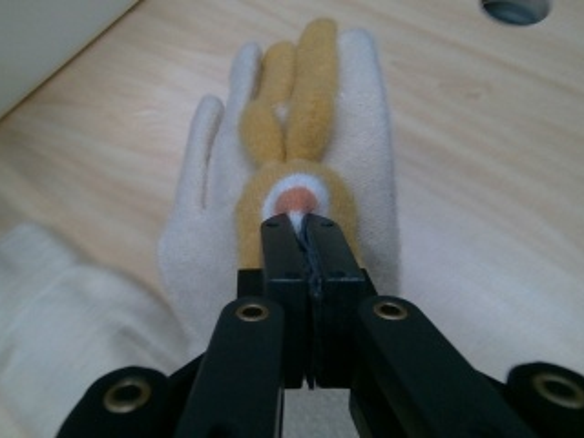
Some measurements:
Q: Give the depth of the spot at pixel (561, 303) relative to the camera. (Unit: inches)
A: roughly 8.9 in
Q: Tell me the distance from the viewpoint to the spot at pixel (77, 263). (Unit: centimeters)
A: roughly 22.3 cm
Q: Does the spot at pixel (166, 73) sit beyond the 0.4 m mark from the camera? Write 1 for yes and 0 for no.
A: 0
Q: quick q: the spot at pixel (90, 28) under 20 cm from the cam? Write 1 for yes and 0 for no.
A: 0
